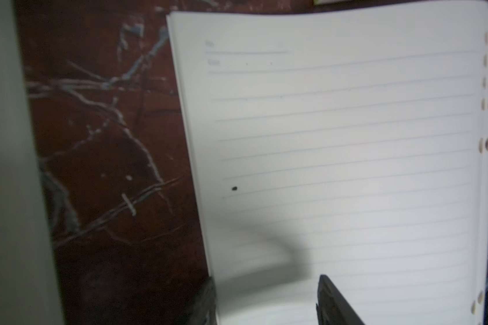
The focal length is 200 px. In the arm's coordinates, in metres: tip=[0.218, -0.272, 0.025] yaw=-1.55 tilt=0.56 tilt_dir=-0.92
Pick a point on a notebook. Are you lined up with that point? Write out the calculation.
Notebook: pixel (339, 110)
Where the gripper would land: (260, 276)
Gap right in the image ≈ 0.035 m
Gap up in the image ≈ 0.077 m
Image right, in the arm's axes = (cos(yaw), sin(yaw)) = (cos(-1.55), sin(-1.55)) = (0.021, -1.000)
Image up, in the arm's axes = (-sin(yaw), cos(yaw)) = (1.000, 0.021)
Move = gap right * image right + gap up * image up = 0.035 * (0.021, -1.000) + 0.077 * (1.000, 0.021) = (0.078, -0.033) m
Target = tip + move = (0.218, -0.272) + (0.078, -0.033) = (0.296, -0.305) m
Length of the move = sqrt(0.078^2 + (-0.033)^2) = 0.085 m
Lined up (within 0.02 m)? 0.085 >= 0.02, so no
